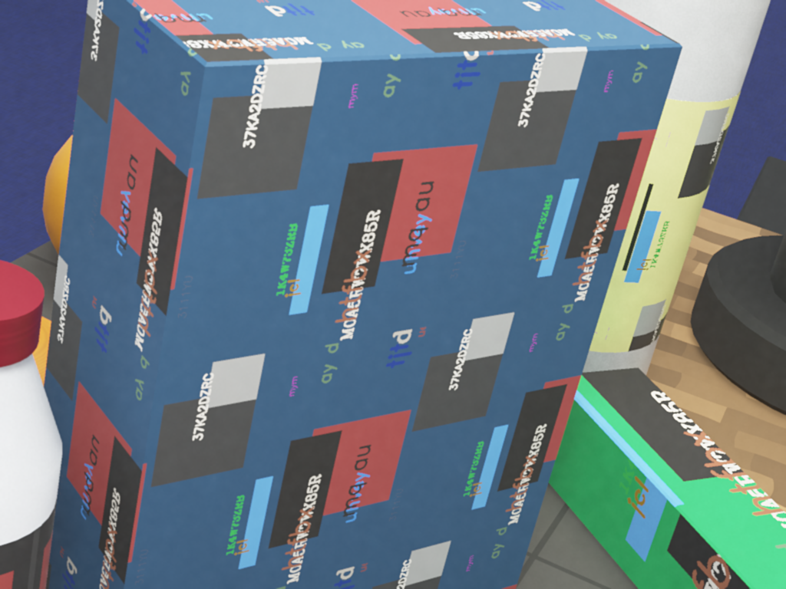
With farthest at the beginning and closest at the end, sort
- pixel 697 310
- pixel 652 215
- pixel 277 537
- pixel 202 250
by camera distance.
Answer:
pixel 697 310, pixel 652 215, pixel 277 537, pixel 202 250

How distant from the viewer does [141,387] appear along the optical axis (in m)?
0.40

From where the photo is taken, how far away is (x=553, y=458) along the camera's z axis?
19.70 inches

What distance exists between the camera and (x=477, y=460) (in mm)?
478

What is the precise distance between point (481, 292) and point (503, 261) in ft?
0.04

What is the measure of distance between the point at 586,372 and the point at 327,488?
0.616 feet

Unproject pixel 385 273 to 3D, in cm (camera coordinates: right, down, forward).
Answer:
(-0.2, -0.6, 41.4)

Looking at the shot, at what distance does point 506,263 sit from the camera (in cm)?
44.0

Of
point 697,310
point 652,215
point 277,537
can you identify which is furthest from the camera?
point 697,310

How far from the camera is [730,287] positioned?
0.72m

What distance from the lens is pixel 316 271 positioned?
400 millimetres

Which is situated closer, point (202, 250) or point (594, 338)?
point (202, 250)

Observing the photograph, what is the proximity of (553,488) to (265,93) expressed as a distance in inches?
11.29

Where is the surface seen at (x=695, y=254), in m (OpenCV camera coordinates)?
(0.162, -0.022, 0.831)

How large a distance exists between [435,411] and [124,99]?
0.442 feet

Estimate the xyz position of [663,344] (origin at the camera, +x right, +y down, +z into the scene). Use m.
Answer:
(0.128, 0.024, 0.733)

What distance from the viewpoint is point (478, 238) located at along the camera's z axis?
1.403ft

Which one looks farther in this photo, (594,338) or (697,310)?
(697,310)

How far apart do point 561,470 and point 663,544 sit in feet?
0.21

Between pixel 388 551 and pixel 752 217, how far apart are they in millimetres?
1650

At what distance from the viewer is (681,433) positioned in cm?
58.0

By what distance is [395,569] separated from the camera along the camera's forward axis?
483 millimetres

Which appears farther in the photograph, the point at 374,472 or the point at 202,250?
the point at 374,472
